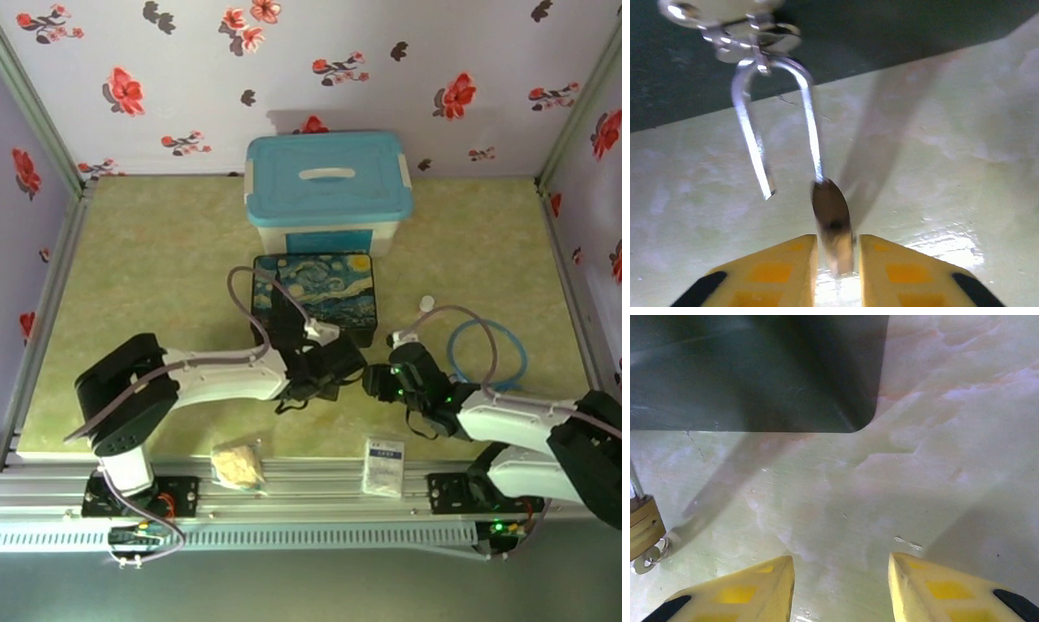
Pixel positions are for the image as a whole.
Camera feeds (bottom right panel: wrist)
Quick one: is the padlock at [644, 525] leftward of the tool tip?
Answer:
yes
What is the projected distance from the fingertips to the padlock at [644, 525] along the approach direction, in centimeters? No need to be exact.
Answer:
3 cm
